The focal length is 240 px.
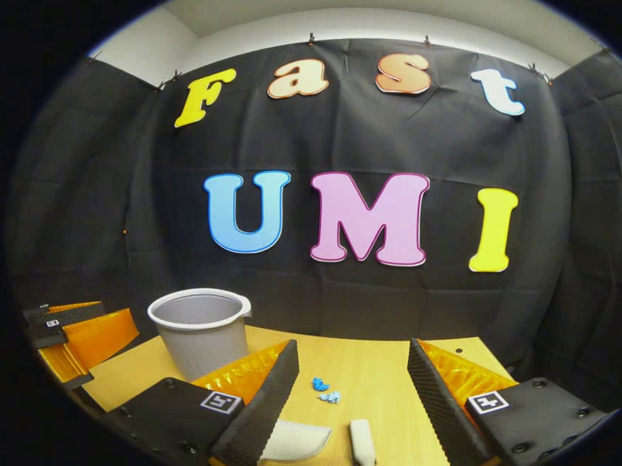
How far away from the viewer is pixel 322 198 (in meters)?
0.651

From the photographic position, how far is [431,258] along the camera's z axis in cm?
59.5

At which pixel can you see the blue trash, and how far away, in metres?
[322, 386], 0.441 metres

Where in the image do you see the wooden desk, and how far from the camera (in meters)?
(378, 369), 0.517 meters

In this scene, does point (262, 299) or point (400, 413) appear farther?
point (262, 299)

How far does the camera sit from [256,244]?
0.716 metres

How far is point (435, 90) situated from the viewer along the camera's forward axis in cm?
55.8

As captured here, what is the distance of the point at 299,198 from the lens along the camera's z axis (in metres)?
0.677

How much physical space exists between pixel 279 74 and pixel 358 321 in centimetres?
101.9

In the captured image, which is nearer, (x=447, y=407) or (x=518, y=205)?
(x=447, y=407)

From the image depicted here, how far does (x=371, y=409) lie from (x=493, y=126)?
97.4 centimetres

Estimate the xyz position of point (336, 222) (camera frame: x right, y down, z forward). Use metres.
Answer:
(0.071, -0.034, 0.646)

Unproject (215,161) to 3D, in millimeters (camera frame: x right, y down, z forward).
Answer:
(-332, -272, 726)

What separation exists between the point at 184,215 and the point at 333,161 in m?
0.558

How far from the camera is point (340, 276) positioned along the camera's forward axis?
2.182 ft

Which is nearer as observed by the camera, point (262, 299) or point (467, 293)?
point (467, 293)

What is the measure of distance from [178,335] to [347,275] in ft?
1.582

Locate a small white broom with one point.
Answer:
(364, 446)

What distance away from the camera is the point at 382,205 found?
61.1 centimetres

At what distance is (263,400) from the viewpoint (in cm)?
7.5
